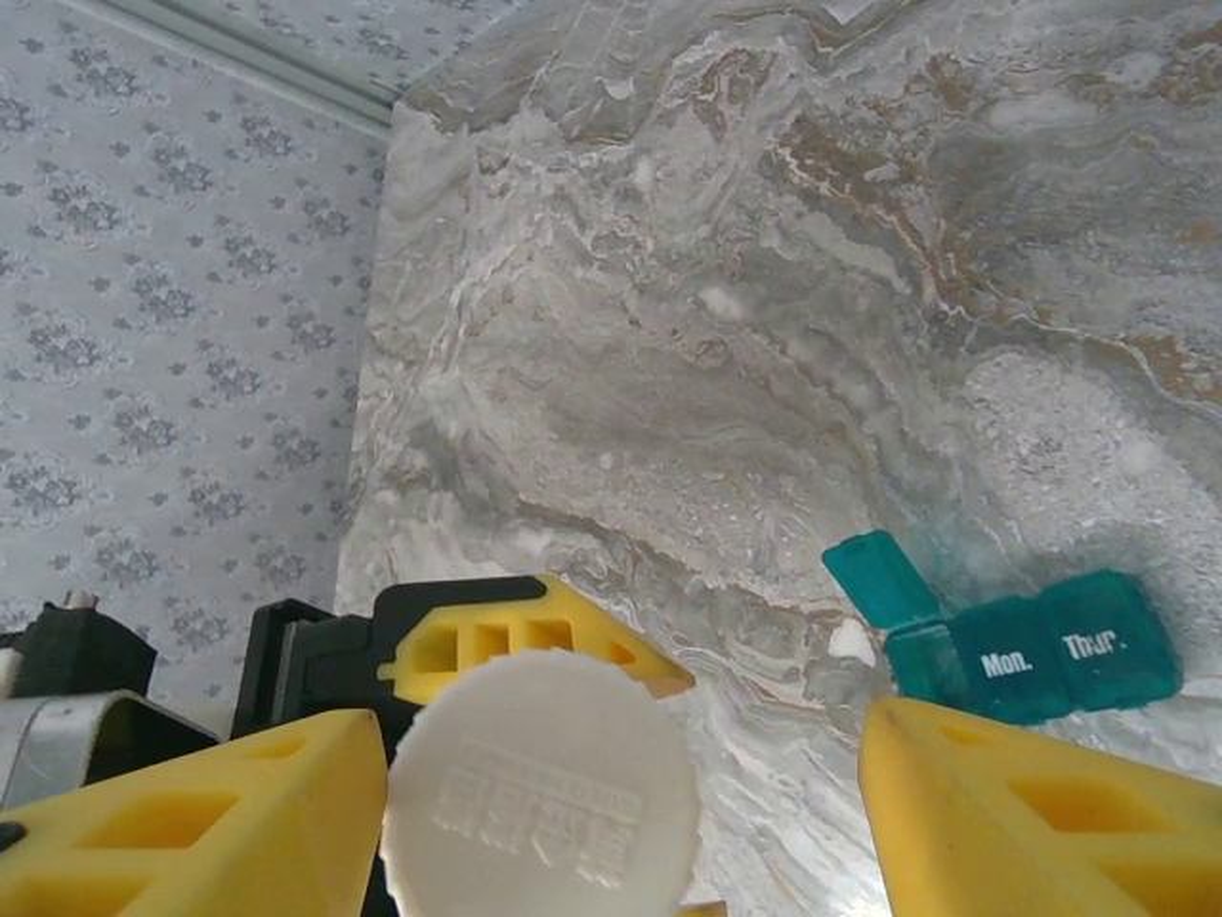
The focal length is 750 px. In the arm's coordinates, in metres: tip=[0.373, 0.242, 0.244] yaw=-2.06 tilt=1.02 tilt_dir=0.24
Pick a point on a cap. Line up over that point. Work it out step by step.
Cap: at (541, 793)
Where the gripper would land: (640, 739)
Error right in the image ≈ -0.009 m
Error up in the image ≈ -0.006 m
Image right, in the arm's axes = (cos(yaw), sin(yaw)) = (cos(-2.06), sin(-2.06)) = (-0.470, -0.883)
Image up, in the arm's axes = (-sin(yaw), cos(yaw)) = (0.883, -0.470)
Move = error right × image right + error up × image up = -0.009 × (-0.470, -0.883) + (-0.006) × (0.883, -0.470) = (-0.001, 0.011) m
New position = tip + move = (0.373, 0.242) + (-0.001, 0.011) = (0.372, 0.253) m
Distance to move = √((-0.001)² + 0.011²) = 0.011 m
Already lined up (within 0.02 m)? 0.011 < 0.02, so yes
